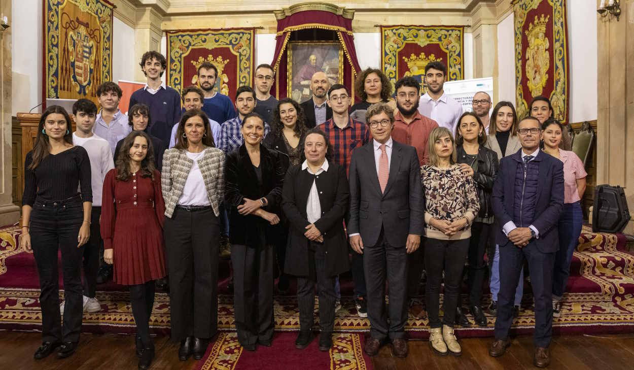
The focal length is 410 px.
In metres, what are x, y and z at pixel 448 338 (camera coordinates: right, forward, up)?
(0.84, 2.65, -0.98)

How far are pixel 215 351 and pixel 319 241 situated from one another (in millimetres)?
970

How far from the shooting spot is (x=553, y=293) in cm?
311

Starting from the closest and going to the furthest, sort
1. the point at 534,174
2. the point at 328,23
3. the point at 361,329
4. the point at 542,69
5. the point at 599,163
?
the point at 534,174 < the point at 361,329 < the point at 599,163 < the point at 542,69 < the point at 328,23

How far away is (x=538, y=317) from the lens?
8.22ft

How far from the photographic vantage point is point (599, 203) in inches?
150

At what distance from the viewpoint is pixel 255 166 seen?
8.70 ft

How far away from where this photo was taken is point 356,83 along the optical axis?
340 cm

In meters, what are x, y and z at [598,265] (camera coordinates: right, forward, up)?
(2.40, 3.53, -0.68)

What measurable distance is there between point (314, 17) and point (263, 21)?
1469 mm

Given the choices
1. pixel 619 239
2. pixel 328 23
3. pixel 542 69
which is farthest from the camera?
pixel 328 23

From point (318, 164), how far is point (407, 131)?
86 cm

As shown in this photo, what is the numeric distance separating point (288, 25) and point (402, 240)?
6.08m

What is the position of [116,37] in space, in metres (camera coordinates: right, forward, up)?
(-3.62, 7.46, 2.65)

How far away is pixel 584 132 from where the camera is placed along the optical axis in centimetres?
495

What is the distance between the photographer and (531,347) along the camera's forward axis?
271 cm

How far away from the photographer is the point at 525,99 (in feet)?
21.4

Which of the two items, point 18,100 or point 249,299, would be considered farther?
point 18,100

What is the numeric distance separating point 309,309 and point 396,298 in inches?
22.1

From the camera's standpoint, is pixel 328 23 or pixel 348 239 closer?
pixel 348 239

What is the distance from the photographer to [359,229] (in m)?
2.61

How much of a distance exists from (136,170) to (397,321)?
1851 millimetres

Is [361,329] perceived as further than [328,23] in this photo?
No
